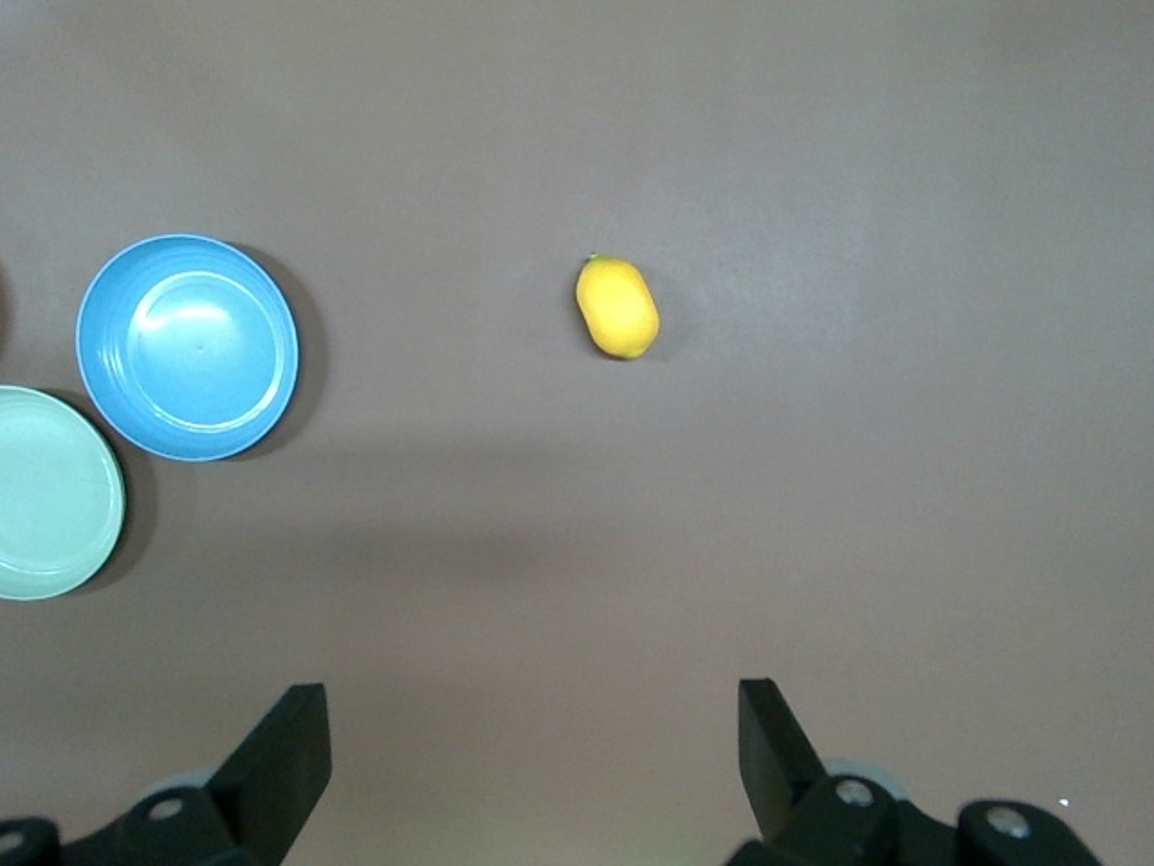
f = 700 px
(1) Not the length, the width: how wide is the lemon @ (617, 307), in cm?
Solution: Close to 6.1 cm.
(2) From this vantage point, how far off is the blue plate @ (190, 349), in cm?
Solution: 63.0 cm or so.
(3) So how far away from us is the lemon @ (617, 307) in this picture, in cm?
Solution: 56.7 cm.
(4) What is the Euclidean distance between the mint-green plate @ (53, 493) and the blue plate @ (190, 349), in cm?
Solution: ~19.6 cm
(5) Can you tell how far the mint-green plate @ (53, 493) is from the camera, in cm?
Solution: The camera is 65.1 cm from the mint-green plate @ (53, 493).
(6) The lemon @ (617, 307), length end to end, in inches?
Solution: It's about 3.7 in long.
